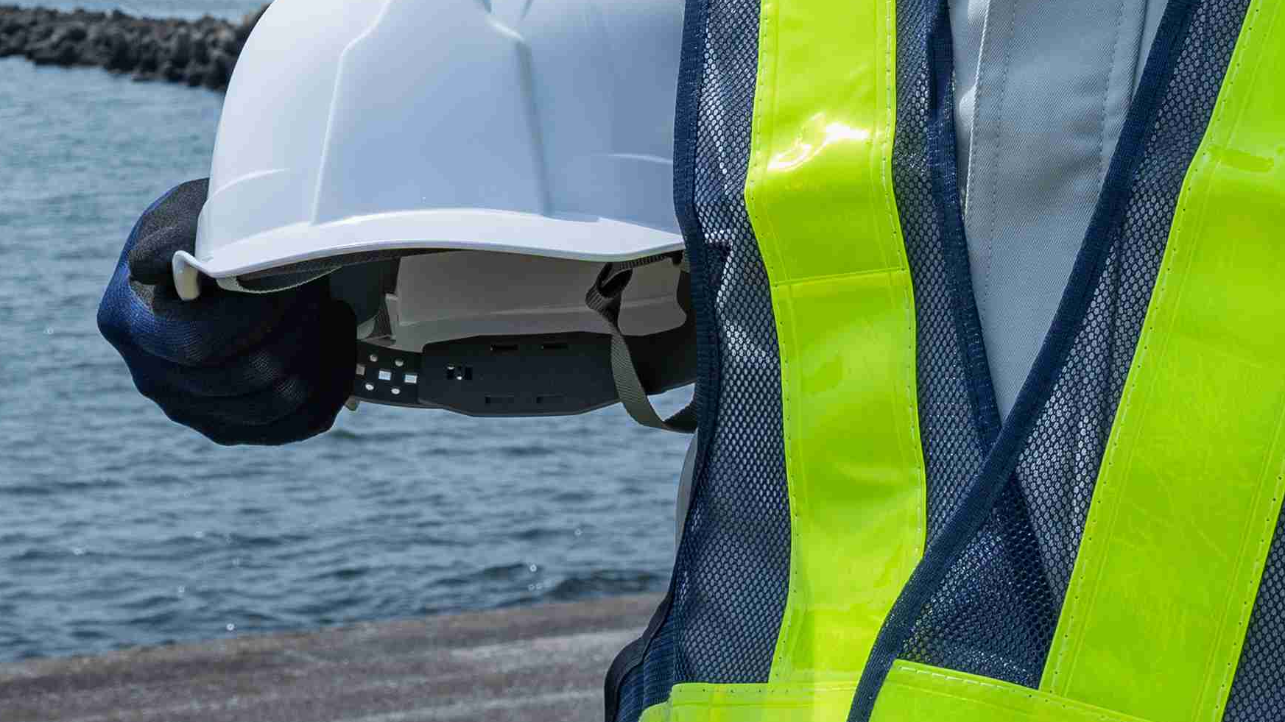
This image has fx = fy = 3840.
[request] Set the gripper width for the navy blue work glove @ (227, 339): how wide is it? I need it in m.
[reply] 0.113 meters.
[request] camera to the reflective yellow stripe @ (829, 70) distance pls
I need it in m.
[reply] 1.436 meters.
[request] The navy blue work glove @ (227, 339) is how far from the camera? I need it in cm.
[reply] 161.6 centimeters.
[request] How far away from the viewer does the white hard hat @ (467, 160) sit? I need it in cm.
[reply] 157.1 centimeters.
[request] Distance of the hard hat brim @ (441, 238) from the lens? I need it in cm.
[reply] 154.1 centimeters.
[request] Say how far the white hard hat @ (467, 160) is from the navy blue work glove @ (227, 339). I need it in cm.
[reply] 13.3 centimeters.
